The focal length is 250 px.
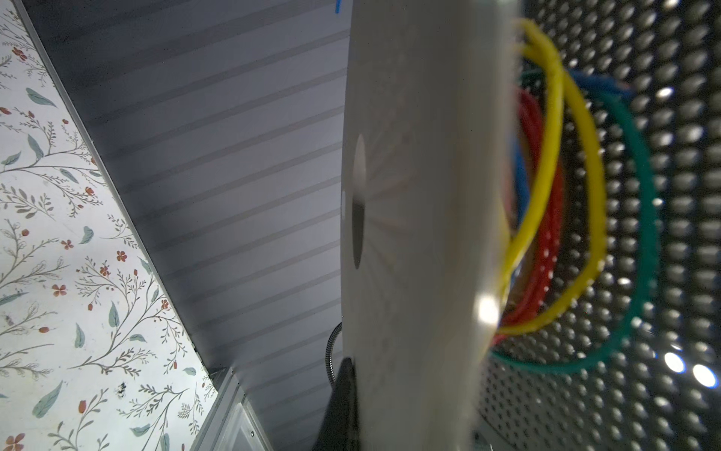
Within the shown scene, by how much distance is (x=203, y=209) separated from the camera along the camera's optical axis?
0.479m

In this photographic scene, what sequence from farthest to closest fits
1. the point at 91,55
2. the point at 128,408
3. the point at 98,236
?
the point at 91,55 > the point at 98,236 > the point at 128,408

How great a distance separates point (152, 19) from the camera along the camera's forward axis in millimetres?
423

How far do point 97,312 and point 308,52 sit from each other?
48.0 centimetres

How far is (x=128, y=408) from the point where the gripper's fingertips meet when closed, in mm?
390

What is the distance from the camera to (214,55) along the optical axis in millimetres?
441

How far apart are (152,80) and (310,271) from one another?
1.383ft

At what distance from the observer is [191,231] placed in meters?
0.483

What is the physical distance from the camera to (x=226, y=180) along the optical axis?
47.6cm

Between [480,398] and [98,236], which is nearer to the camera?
[98,236]

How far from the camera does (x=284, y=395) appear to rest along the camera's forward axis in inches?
22.27

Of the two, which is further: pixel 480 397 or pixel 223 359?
pixel 223 359

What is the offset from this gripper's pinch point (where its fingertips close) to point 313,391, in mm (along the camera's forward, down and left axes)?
(479, 300, 105)

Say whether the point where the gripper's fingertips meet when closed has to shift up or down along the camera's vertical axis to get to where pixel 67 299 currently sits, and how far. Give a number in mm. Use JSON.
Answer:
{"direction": "down", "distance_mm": 26}

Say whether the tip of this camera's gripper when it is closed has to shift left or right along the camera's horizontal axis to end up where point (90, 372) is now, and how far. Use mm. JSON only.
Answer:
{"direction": "left", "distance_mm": 303}

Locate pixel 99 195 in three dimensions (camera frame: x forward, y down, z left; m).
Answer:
(0.367, -0.042, 0.380)

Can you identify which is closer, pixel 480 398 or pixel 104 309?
pixel 104 309

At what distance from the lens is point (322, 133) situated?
0.483m

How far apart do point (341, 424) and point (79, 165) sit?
19.60 inches

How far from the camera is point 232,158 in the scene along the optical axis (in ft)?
1.546

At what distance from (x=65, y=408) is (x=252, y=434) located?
373mm

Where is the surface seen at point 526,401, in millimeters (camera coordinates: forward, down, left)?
(73, 48, -48)

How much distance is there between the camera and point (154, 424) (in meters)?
0.333

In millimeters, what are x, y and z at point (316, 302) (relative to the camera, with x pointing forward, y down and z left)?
(539, 152, 93)

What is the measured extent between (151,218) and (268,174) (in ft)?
0.748

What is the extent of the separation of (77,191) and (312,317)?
0.412 metres

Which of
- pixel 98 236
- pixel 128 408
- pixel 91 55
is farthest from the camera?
pixel 91 55
